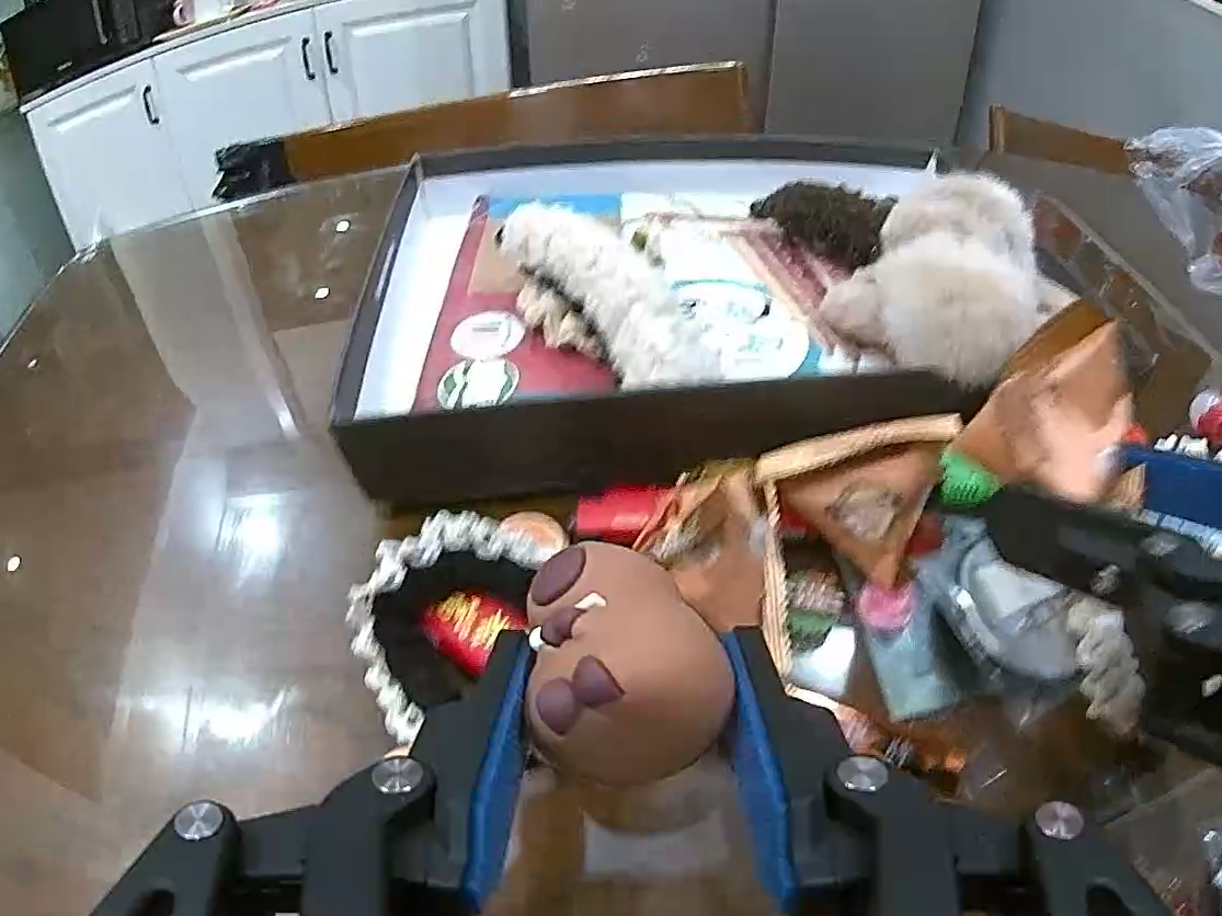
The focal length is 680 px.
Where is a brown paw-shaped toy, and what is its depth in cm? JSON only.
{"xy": [632, 679], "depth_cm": 9.7}
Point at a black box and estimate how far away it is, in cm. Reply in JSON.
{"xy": [620, 437], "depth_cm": 20.4}
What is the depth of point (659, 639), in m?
0.102
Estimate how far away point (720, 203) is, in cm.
34.7
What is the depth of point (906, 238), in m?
0.206
